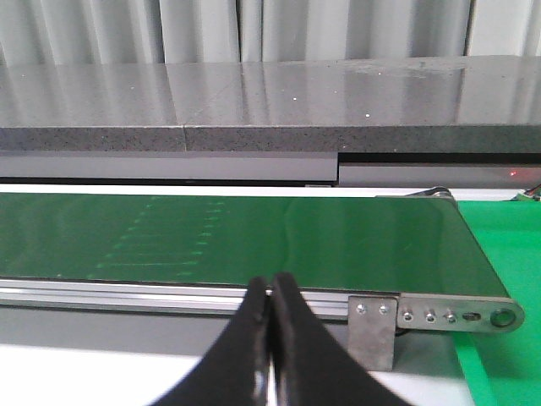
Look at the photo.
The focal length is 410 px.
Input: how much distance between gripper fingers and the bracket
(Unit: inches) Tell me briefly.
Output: Approximately 7.6 in.
